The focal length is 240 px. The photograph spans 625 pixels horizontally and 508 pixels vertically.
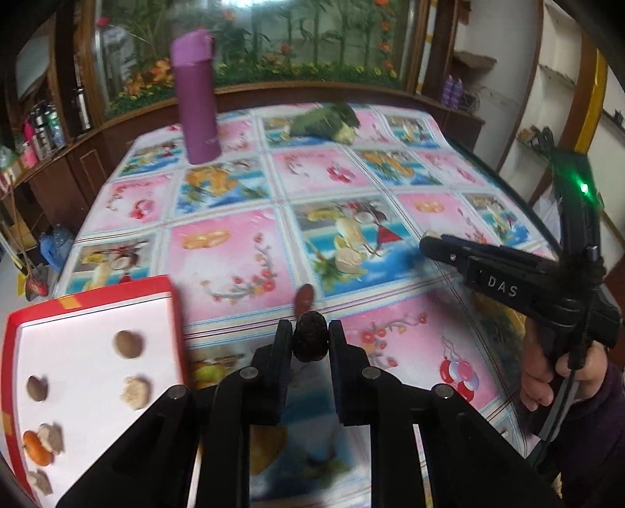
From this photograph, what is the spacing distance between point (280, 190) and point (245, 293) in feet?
0.509

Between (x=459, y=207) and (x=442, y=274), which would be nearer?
(x=442, y=274)

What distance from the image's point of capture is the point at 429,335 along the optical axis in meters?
0.185

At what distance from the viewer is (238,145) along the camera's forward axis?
1.282 feet

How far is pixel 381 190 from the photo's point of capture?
315 millimetres

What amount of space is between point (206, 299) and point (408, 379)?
0.594 feet

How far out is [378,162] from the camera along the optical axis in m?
0.372

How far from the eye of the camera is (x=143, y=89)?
74.7 cm

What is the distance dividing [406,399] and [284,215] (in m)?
0.236

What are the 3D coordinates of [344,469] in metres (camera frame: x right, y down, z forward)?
(0.023, 0.138, 0.117)

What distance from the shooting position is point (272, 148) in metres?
0.383

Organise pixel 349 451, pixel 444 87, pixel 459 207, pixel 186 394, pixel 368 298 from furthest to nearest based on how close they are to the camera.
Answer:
1. pixel 444 87
2. pixel 459 207
3. pixel 368 298
4. pixel 349 451
5. pixel 186 394

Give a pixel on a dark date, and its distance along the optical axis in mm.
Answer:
(310,343), 113 mm

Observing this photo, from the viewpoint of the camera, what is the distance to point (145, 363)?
5.75 inches

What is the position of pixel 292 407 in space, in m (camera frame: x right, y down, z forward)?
(-0.012, 0.099, 0.147)

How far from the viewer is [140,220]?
25.6 centimetres

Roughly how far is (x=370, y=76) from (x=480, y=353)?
1.450m

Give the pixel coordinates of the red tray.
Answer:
[97, 351]

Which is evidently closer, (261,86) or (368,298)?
(368,298)
